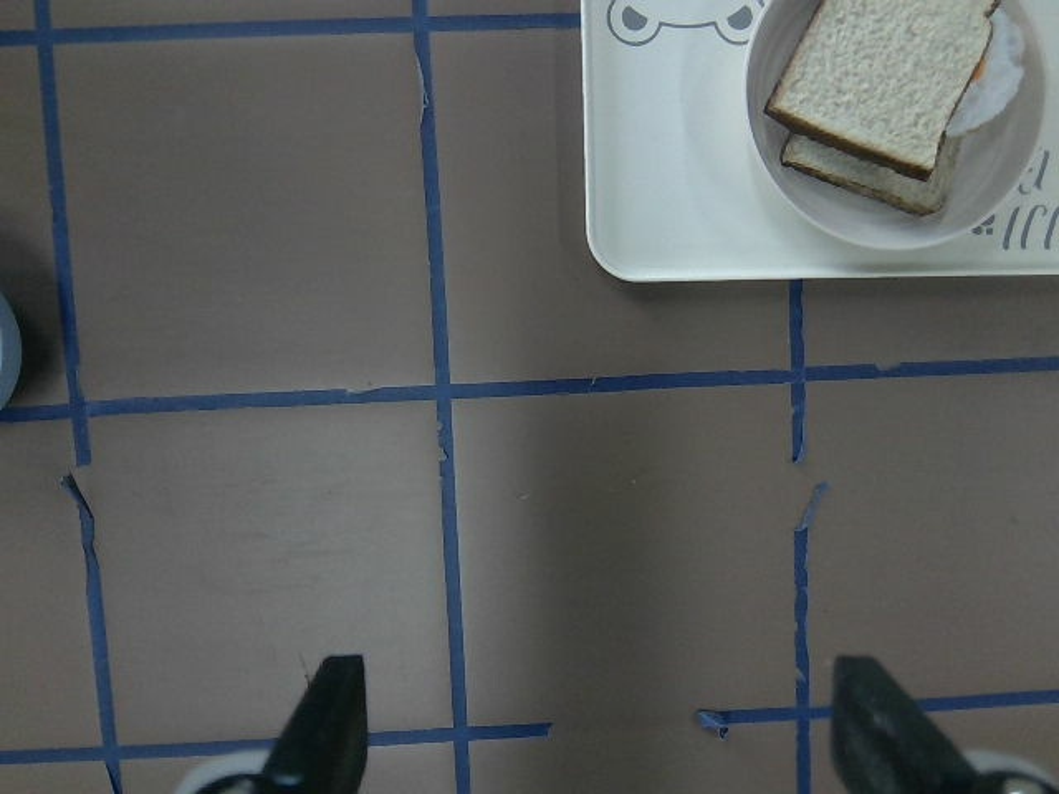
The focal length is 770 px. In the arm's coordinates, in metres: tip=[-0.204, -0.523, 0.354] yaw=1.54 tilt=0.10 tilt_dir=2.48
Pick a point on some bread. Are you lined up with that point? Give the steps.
Bread: pixel (872, 83)
Where the gripper would land: (526, 468)
Offset right in the image ≈ 0.217 m
Offset up in the image ≈ 0.237 m
Image right, in the arm's axes = (cos(yaw), sin(yaw)) = (cos(1.54), sin(1.54)) = (0.031, 1.000)
Image up, in the arm's axes = (-sin(yaw), cos(yaw)) = (-1.000, 0.031)
Move = offset right × image right + offset up × image up = 0.217 × (0.031, 1.000) + 0.237 × (-1.000, 0.031) = (-0.230, 0.224) m
Target = tip + move = (-0.204, -0.523) + (-0.230, 0.224) = (-0.434, -0.299) m
Distance to move = √((-0.230)² + 0.224²) = 0.321 m
Lined up (within 0.02 m)? 0.321 ≥ 0.02, so no
